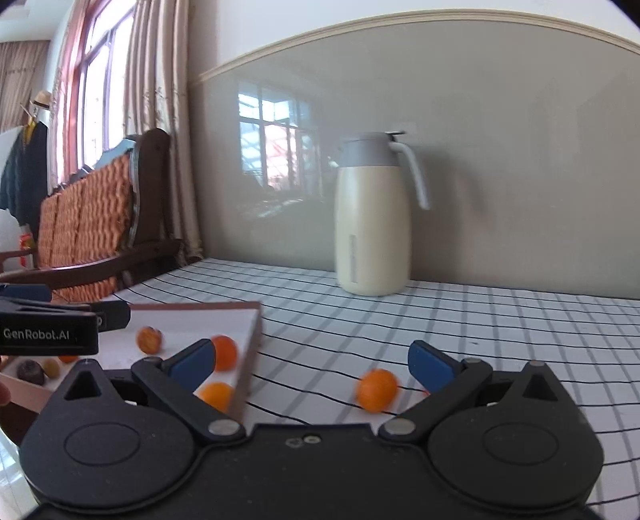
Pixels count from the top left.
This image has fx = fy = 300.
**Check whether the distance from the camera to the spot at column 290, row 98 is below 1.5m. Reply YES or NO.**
YES

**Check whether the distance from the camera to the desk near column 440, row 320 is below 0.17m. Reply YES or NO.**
NO

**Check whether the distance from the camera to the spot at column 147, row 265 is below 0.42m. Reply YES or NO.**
NO

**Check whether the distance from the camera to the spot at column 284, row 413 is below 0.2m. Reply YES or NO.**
NO

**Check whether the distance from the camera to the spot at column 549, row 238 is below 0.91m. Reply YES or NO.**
YES

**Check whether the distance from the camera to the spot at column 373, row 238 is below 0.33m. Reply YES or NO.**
NO

